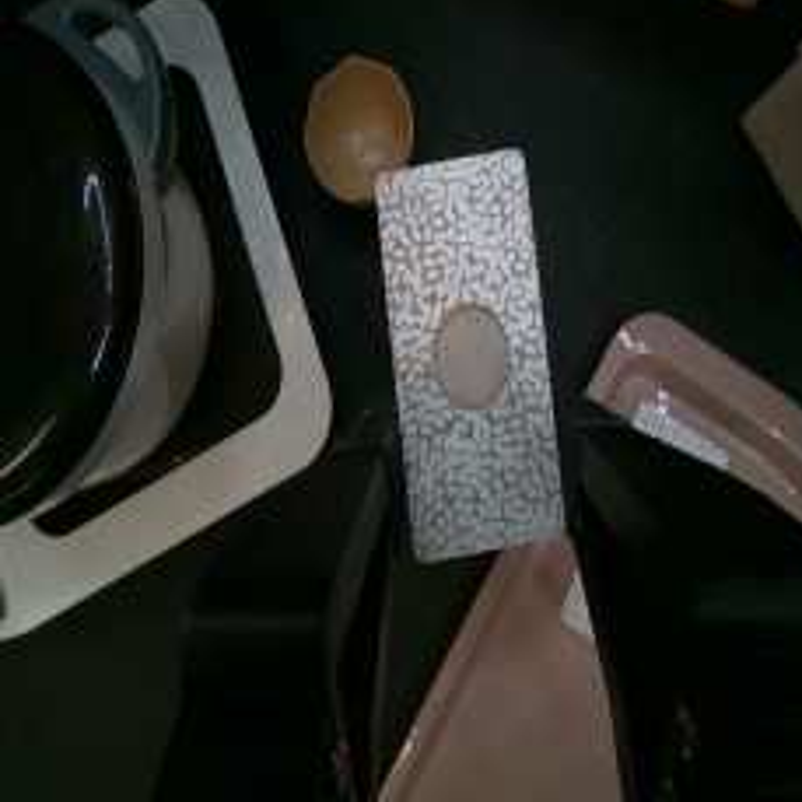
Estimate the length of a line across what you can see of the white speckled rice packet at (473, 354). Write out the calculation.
Real size: about 3.3 cm
Edges: (392, 364), (545, 346)
Size in pixels = sqrt((545 - 392)^2 + (364 - 346)^2) = 154 px
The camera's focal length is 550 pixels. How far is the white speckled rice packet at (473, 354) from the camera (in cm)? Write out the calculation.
Distance from the camera = focal length * real size / size in pixels = 550 * 3.3 / 154 = 11.8 cm
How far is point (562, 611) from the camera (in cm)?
22.3
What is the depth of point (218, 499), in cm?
21.7
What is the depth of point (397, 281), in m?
0.118
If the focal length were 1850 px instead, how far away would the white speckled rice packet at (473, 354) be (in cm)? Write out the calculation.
Distance from the camera = focal length * real size / size in pixels = 1850 * 3.3 / 154 = 39.6 cm
